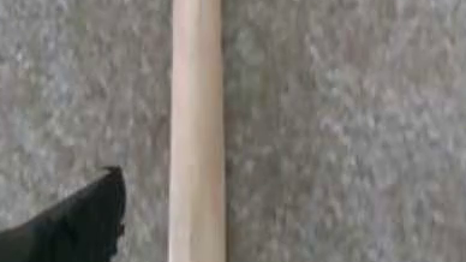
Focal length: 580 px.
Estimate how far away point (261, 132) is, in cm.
16.4
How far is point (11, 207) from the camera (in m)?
0.196
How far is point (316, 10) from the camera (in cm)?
15.8
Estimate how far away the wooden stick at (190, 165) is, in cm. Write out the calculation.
Real span ~ 1.5 cm
Opposite edges: (169, 166), (223, 165)
Span in the image = sqrt((223 - 169)**2 + (166 - 165)**2) = 54 px
Depth = focal length * real span / span in the image = 580 * 1.5 / 54 = 16.1 cm
